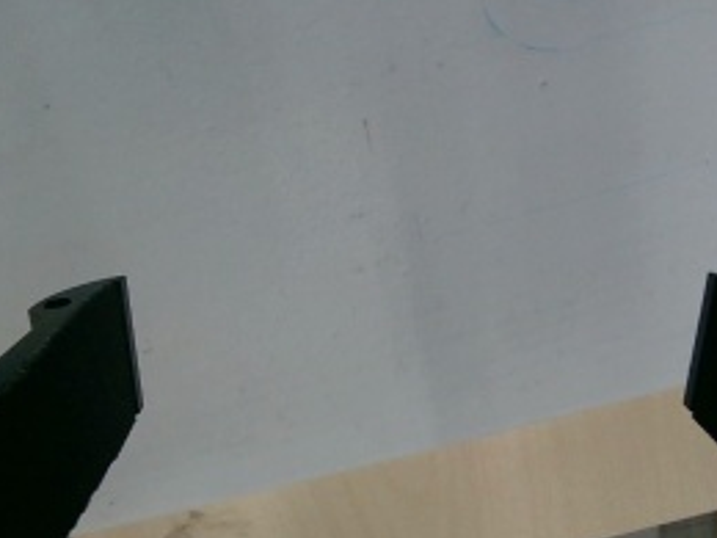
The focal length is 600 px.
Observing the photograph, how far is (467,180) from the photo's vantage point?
29.1 cm

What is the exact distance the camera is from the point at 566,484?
381 millimetres

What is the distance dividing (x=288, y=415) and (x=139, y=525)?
0.433 ft

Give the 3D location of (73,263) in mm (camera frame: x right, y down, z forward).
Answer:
(-141, -3, 292)

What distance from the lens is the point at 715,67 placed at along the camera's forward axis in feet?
0.92

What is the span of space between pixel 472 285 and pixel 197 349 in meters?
0.15

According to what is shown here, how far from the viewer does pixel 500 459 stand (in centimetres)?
37.0

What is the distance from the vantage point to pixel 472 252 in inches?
11.97

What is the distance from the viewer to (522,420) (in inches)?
13.46

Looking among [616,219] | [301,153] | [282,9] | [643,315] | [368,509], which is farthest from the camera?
[368,509]

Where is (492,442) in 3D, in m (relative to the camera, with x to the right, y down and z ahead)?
(0.081, 0.105, 0.365)

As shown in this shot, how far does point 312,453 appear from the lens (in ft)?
1.12

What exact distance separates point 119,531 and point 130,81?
27.3 cm

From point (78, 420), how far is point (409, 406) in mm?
267

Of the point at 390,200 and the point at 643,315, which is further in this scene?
the point at 643,315

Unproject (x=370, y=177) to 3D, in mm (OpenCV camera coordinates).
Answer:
(6, -44, 287)

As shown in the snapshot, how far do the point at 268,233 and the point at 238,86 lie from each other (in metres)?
0.07

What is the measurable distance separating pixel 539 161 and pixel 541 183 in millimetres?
11

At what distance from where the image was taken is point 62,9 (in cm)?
25.4

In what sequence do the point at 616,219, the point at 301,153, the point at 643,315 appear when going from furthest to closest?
the point at 643,315 > the point at 616,219 > the point at 301,153

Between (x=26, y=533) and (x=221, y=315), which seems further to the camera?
(x=221, y=315)

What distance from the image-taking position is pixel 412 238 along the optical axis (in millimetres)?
299

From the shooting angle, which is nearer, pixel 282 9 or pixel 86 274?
pixel 282 9
